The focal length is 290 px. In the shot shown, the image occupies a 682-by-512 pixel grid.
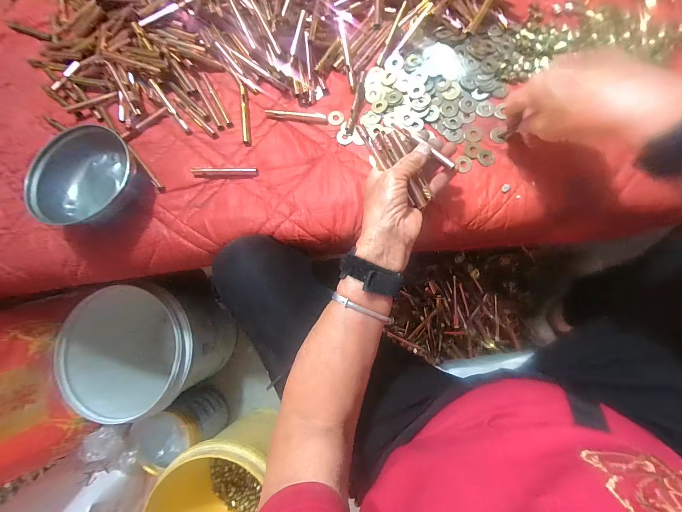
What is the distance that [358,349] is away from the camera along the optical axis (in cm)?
29.5

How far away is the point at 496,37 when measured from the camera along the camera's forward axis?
39.0 centimetres

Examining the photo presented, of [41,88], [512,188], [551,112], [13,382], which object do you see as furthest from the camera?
[13,382]

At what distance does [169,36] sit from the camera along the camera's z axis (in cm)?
42.2

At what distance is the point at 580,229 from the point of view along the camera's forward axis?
0.374 meters

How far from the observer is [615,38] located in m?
0.367

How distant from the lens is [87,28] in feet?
1.536

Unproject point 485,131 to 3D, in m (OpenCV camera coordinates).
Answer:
(0.184, -0.159, 0.376)

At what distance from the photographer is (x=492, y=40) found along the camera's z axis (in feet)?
1.271

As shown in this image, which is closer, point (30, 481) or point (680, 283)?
point (680, 283)

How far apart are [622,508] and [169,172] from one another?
21.43 inches

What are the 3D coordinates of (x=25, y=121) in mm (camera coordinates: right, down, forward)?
(-488, -208, 456)

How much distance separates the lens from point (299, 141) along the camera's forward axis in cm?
40.3

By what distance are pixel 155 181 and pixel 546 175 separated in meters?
0.523

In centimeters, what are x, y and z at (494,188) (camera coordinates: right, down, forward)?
(18.7, -8.2, 36.1)

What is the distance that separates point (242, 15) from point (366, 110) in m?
0.221

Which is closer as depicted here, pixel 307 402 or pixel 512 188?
pixel 307 402

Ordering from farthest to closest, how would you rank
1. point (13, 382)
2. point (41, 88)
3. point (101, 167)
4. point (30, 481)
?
point (30, 481) > point (13, 382) > point (41, 88) > point (101, 167)

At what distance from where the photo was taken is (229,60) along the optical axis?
426 millimetres

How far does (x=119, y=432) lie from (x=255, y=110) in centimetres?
72.3

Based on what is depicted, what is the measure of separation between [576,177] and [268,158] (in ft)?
1.291

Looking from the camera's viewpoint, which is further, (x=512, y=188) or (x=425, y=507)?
(x=512, y=188)

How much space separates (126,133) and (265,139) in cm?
20.1
